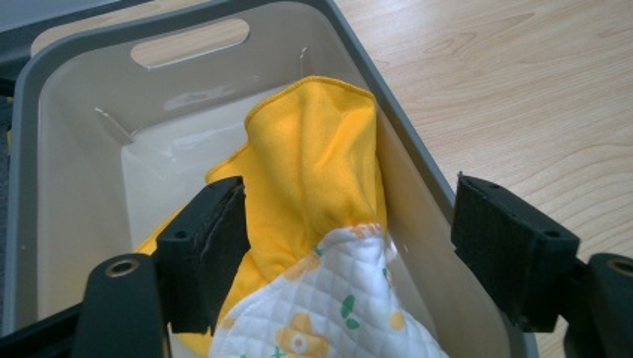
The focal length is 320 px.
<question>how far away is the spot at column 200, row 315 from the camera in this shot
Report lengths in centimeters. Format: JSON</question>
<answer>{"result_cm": 7.1}</answer>
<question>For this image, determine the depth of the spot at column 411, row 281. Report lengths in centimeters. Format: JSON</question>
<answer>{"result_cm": 21.3}</answer>
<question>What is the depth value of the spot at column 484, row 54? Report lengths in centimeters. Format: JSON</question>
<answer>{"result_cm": 30.5}</answer>
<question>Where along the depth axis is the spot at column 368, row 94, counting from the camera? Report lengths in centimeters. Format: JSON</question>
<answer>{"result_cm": 16.9}</answer>
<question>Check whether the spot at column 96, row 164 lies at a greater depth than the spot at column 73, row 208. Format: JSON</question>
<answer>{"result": true}</answer>
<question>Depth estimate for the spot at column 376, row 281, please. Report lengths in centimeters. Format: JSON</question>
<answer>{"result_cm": 13.2}</answer>
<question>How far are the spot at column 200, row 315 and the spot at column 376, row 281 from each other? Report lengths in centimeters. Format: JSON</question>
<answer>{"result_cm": 8.0}</answer>
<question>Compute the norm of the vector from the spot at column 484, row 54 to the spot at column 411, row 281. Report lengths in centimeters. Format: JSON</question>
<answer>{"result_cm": 23.0}</answer>
